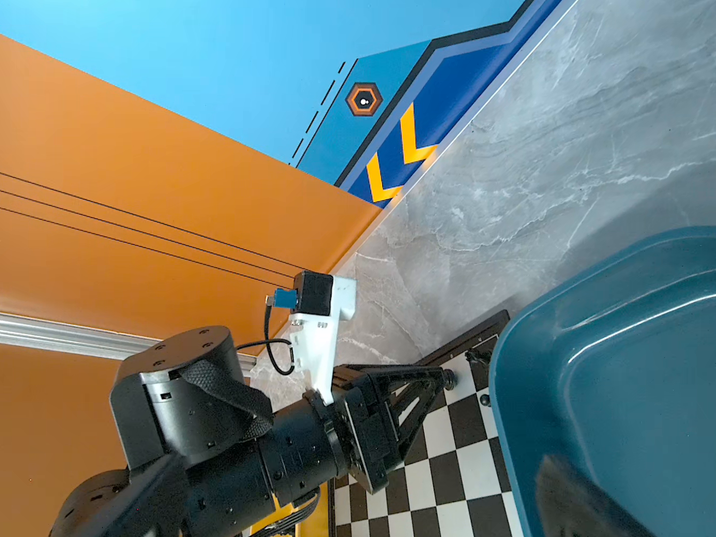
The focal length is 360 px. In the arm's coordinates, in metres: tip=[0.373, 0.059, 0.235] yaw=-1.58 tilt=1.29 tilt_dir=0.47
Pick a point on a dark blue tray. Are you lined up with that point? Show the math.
Dark blue tray: pixel (694, 368)
Spot straight below the gripper: (692, 488)
Gap right in the picture ~ 0.024 m
Gap up in the picture ~ 0.055 m
Picture right, in the arm's axes = (cos(yaw), sin(yaw)) = (cos(-1.58), sin(-1.58)) = (-0.009, -1.000)
Picture up, in the arm's axes = (-sin(yaw), cos(yaw)) = (1.000, -0.009)
Move = gap right * picture right + gap up * picture up = 0.024 * (-0.009, -1.000) + 0.055 * (1.000, -0.009) = (0.055, -0.024) m
Target = tip + move = (0.373, 0.059) + (0.055, -0.024) = (0.428, 0.035) m
Distance to move = sqrt(0.055**2 + (-0.024)**2) = 0.060 m
Lined up (within 0.02 m)? 0.060 >= 0.02, so no
